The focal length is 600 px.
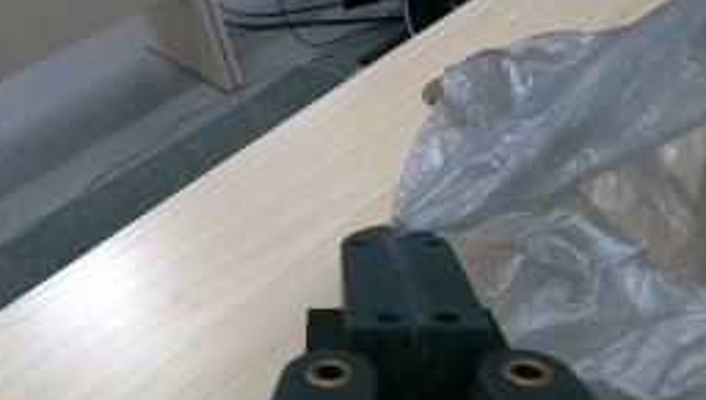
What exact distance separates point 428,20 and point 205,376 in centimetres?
146.5

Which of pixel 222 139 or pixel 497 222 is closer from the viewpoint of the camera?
pixel 497 222

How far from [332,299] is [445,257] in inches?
9.27

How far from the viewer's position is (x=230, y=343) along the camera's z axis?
319 millimetres

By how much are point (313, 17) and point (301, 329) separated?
187.8 cm

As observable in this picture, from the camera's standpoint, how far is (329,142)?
44.0 centimetres

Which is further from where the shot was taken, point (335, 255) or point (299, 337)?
point (335, 255)

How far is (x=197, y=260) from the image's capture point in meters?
0.37

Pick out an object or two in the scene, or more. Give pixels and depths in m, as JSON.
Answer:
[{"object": "bag", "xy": [619, 100], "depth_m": 0.151}]

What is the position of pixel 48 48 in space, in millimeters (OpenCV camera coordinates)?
(-724, -360, 1431)

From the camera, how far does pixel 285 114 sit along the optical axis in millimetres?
1664

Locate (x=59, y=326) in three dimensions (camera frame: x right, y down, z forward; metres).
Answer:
(-0.175, 0.076, 0.349)

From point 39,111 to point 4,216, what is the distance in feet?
1.68

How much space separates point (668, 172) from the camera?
0.15 metres

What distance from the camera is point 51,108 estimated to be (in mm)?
1912

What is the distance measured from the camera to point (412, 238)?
11.7cm

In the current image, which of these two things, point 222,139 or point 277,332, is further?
point 222,139

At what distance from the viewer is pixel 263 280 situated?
1.151ft
